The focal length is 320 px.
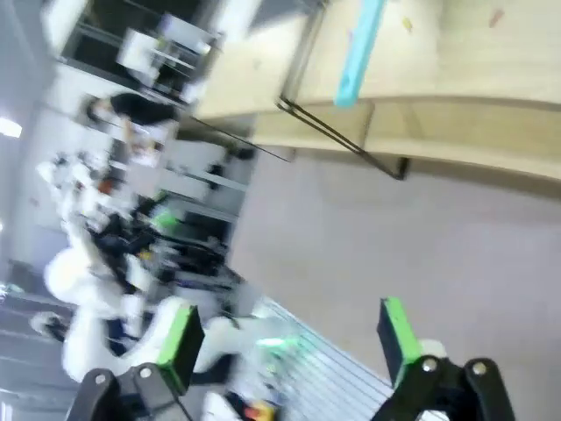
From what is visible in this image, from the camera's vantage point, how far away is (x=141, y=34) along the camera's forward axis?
3795 millimetres

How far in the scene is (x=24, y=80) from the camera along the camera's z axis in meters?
2.762

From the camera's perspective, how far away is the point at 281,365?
103.3cm

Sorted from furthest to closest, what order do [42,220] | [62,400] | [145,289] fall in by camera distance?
[42,220] → [62,400] → [145,289]

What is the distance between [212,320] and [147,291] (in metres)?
1.617

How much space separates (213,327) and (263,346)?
194 mm

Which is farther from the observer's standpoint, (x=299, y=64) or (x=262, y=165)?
(x=262, y=165)

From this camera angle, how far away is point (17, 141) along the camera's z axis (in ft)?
11.098

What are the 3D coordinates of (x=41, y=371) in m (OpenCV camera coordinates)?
(-3.050, 1.963, 2.843)

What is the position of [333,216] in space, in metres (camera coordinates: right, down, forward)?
(0.135, -0.002, 0.814)

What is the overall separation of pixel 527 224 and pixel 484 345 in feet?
0.751

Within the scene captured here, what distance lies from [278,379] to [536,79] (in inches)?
44.09

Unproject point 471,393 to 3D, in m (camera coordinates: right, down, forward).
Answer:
(0.056, 0.052, 0.071)

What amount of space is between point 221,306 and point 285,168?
81.57 inches

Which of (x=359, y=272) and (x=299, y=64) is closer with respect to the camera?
(x=299, y=64)

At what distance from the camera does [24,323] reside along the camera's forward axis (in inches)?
131.40

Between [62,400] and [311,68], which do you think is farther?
[62,400]

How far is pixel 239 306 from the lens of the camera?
2687 millimetres

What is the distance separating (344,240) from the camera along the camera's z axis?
0.769 meters

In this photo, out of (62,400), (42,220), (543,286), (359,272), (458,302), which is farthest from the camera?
(42,220)

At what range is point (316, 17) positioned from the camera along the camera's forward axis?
442 mm

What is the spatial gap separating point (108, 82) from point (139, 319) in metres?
4.401

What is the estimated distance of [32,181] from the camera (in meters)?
4.230
